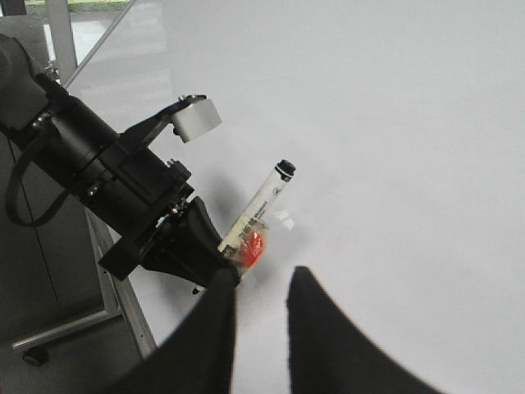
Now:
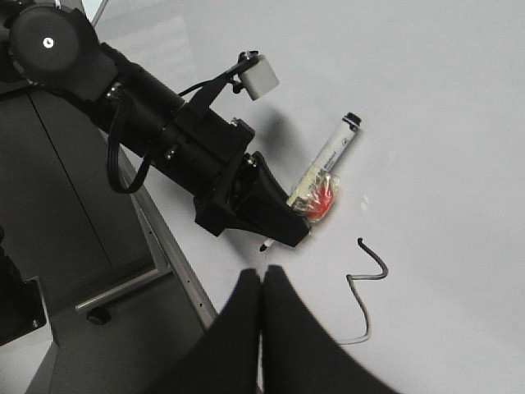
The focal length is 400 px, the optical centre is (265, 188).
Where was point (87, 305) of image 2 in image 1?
[25, 344]
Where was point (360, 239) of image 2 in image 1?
hidden
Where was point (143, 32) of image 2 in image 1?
[129, 79]
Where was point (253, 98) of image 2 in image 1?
moved
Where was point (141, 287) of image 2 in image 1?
[86, 329]
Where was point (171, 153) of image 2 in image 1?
moved
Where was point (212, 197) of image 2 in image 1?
moved
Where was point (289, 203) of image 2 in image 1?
moved
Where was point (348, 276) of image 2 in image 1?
hidden
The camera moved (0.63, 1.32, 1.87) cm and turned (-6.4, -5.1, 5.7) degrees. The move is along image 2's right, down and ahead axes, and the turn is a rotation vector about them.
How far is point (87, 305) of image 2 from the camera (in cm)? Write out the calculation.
In image 1: (25, 344)
Lens distortion: small
Corrected for the turn = (25, 344) rotated by (6.4, 5.1, -5.7) degrees = (92, 308)
Parallax in x = 92 - 87 = 5 px, too small to triangulate
Depth by eye ≈ 130.3 cm
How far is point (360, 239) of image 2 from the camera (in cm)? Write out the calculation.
In image 1: hidden, so can't triangulate
Depth by eye ≈ 31.1 cm
